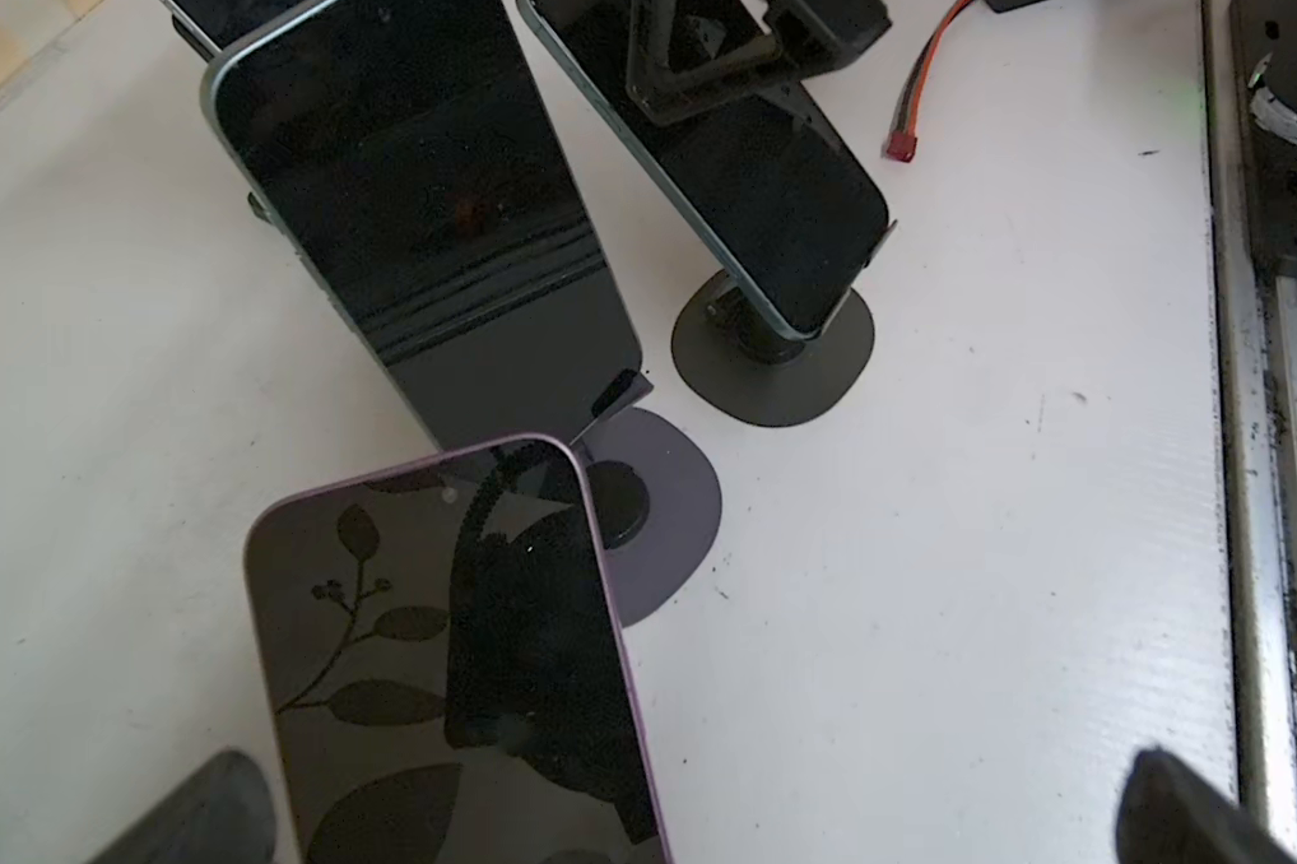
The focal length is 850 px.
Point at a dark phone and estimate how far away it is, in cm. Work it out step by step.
Location: (381, 115)
Edge pixels: (328, 289), (560, 148)
Size in pixels = √((560 − 328)² + (289 − 148)²) = 271 px
Actual size ≈ 6.9 cm
Depth = focal length × actual size ÷ size in pixels = 850 × 6.9 ÷ 271 = 21.6 cm
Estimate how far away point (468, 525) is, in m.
0.176
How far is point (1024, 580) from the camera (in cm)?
29.1
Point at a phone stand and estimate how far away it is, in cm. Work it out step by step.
Location: (762, 375)
Edge pixels: (672, 339), (865, 365)
Size in pixels = √((865 − 672)² + (365 − 339)²) = 195 px
Actual size ≈ 8.1 cm
Depth = focal length × actual size ÷ size in pixels = 850 × 8.1 ÷ 195 = 35.3 cm
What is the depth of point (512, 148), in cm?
22.6
